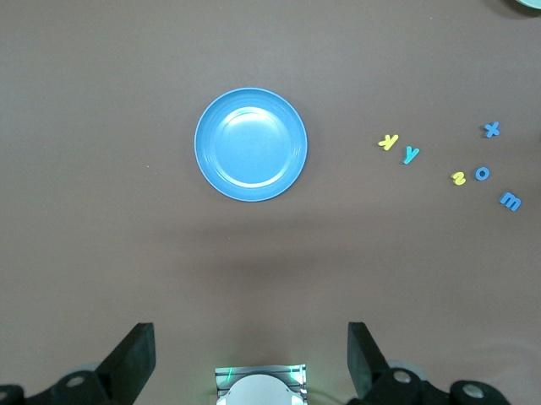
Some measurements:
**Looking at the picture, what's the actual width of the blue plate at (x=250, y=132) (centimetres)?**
The breadth of the blue plate at (x=250, y=132) is about 20 cm.

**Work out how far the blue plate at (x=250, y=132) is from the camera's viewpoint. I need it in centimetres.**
The picture puts the blue plate at (x=250, y=132) at a depth of 58 cm.

